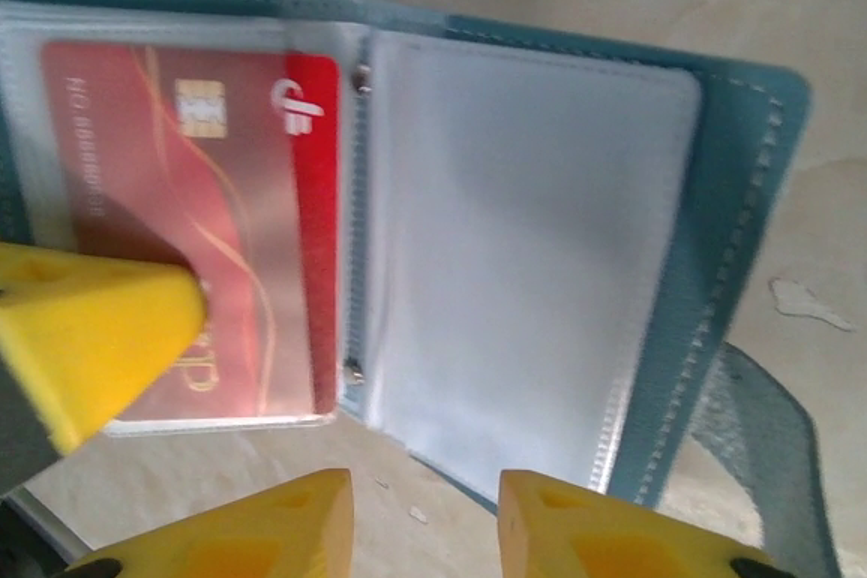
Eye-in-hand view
Prompt: What is the current distance between the fingertips and the red credit card near (168, 195)? Reply in plain English.
Response: The Euclidean distance from the gripper fingertips to the red credit card near (168, 195) is 3.1 inches.

Prompt: Depth of the teal card holder near (731, 195) from the viewer? Reply in plain English.
Response: The camera is separated from the teal card holder near (731, 195) by 3.1 inches.

Prompt: Where does the teal card holder near (731, 195) sit laterally compared with the fingertips? Reply in plain English.
Response: Measured left/right from the fingertips, the teal card holder near (731, 195) sits 1.6 inches right.

Prompt: For the gripper to line up with the teal card holder near (731, 195), what vertical move in the tool frame is needed? Reply in plain English.
Response: Measured in the wrist cam image, the teal card holder near (731, 195)'s vertical distance from the end effector's aim line is 1.9 inches up.

